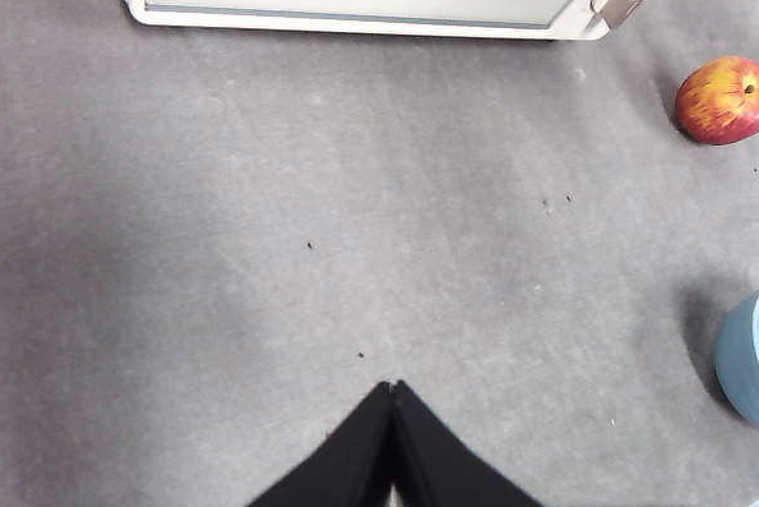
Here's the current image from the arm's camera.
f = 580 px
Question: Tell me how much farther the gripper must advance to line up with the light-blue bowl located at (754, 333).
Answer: ~26 centimetres

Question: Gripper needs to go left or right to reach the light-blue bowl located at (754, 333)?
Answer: right

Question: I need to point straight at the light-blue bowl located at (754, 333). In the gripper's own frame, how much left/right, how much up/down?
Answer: right by 25 centimetres, down by 10 centimetres

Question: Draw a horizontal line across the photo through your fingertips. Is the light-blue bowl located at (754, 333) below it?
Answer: no

